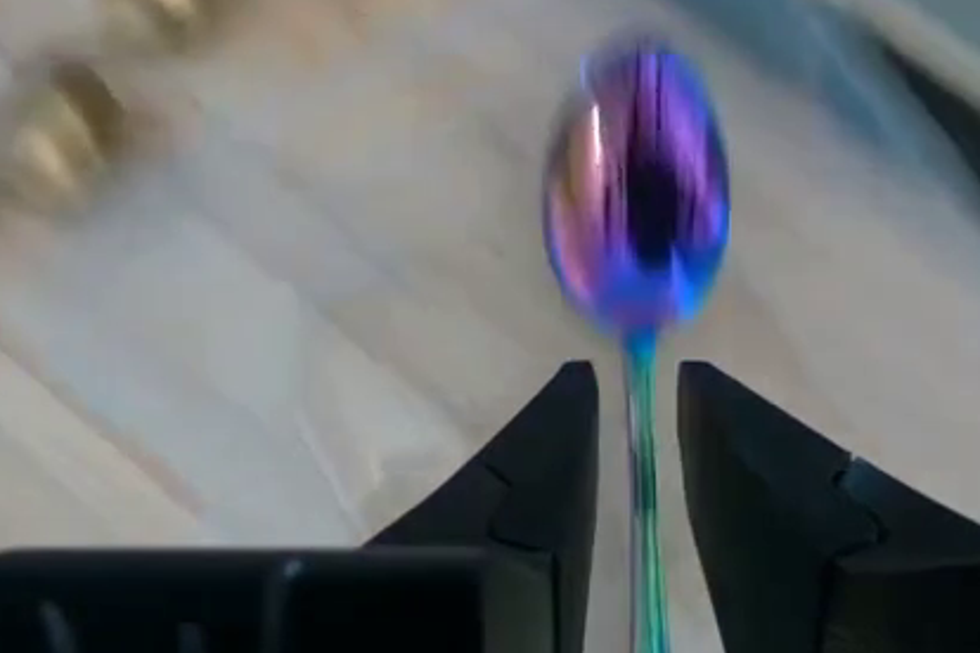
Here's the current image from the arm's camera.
1. In the eye-in-hand camera, how far vertically is the purple spoon at pixel (637, 183) from the gripper's approach line, in centimeters?
up: 1.6 cm
2. Distance of the purple spoon at pixel (637, 183) from the lens, in centimeters?
15.3 cm
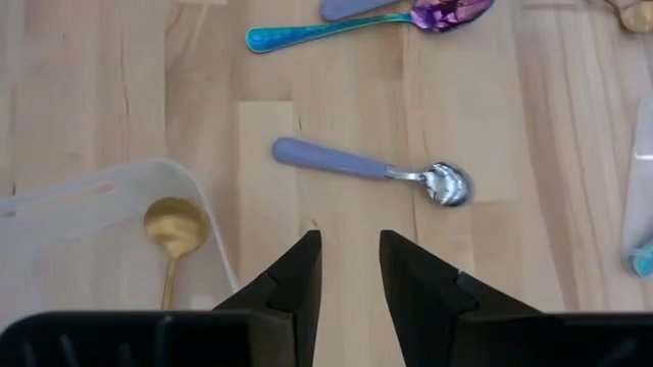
3. Distance of the gold spoon at pixel (172, 233) from the lens, in centimeters?
20.9 cm
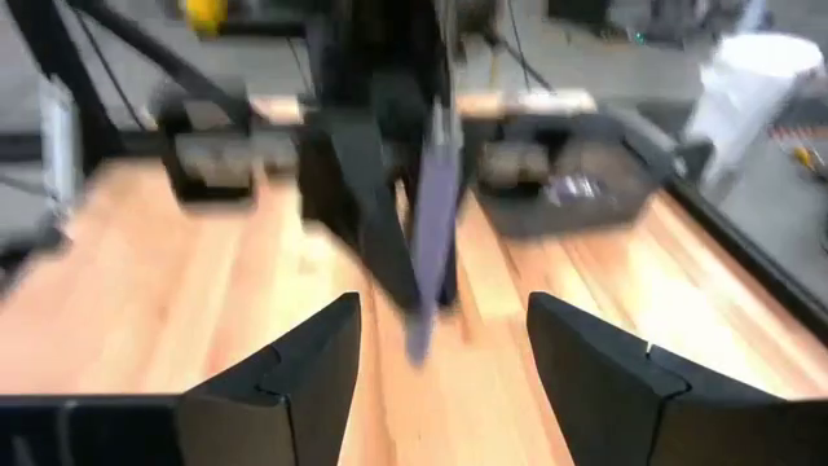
4. Distance of the spoon at pixel (435, 221) from the lens, in centimeters?
14.3 cm
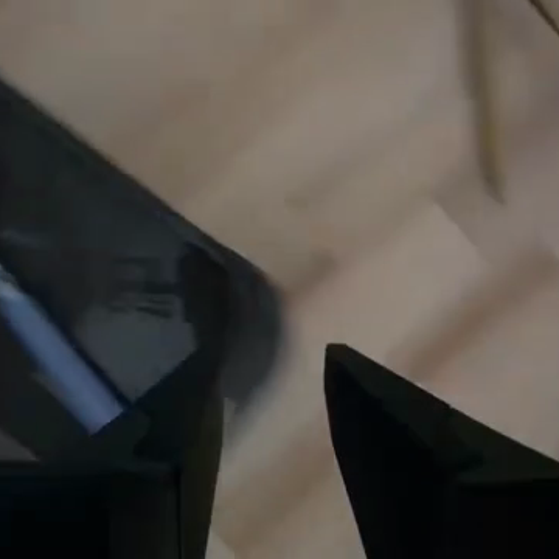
5. Distance of the tray at pixel (126, 288) from the lens, in centimeters?
21.8 cm
